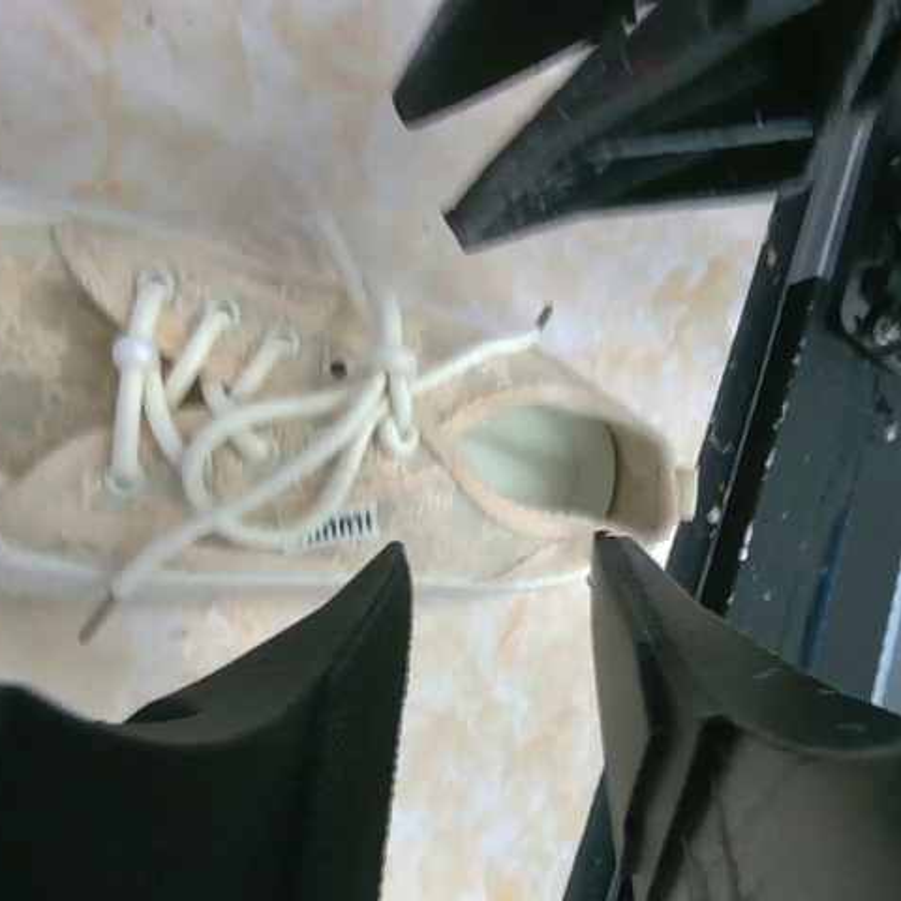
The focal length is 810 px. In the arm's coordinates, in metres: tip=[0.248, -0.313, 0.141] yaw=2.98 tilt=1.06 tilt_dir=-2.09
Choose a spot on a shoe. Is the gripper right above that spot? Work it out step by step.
Shoe: at (62, 404)
Going straight down, the gripper lands at: (296, 540)
Offset right in the picture ≈ -0.069 m
Offset up in the picture ≈ 0.033 m
Picture right, in the arm's axes = (cos(yaw), sin(yaw)) = (cos(2.98), sin(2.98)) = (-0.987, 0.161)
Picture up, in the arm's axes = (-sin(yaw), cos(yaw)) = (-0.161, -0.987)
Move = offset right * picture right + offset up * picture up = -0.069 * (-0.987, 0.161) + 0.033 * (-0.161, -0.987) = (0.063, -0.044) m
New position = tip + move = (0.248, -0.313) + (0.063, -0.044) = (0.311, -0.357) m
Distance to move = sqrt(0.063^2 + (-0.044)^2) = 0.077 m
Lined up (within 0.02 m)? 0.077 >= 0.02, so no
